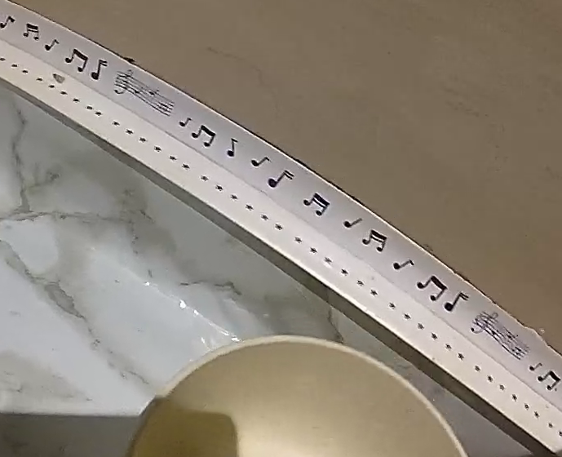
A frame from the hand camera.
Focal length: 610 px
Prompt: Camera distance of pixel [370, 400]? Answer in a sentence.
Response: The distance from the camera to pixel [370, 400] comes out to 7.3 in.

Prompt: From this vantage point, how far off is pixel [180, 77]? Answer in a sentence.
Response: Looking through the camera, pixel [180, 77] is about 8.2 in away.

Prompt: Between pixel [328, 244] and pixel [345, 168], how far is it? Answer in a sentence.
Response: Pixel [345, 168] and pixel [328, 244] sit about 1.1 in from each other.

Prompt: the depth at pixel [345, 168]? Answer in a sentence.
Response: From where the picture was taken, pixel [345, 168] is about 8.0 in away.

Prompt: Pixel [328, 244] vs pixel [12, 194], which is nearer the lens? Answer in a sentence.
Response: Between pixel [328, 244] and pixel [12, 194], the one that comes first in depth is pixel [328, 244].

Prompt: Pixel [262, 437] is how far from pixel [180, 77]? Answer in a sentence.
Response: The estimated distance from pixel [262, 437] to pixel [180, 77] is 4.9 in.

